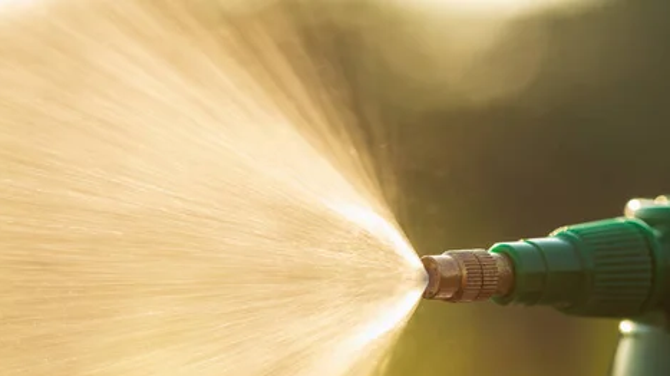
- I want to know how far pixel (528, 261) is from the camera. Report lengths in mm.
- 556mm
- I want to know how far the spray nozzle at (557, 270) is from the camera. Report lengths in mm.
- 560mm
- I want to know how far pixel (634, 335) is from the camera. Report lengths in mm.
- 583mm
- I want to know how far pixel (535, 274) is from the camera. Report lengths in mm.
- 556mm
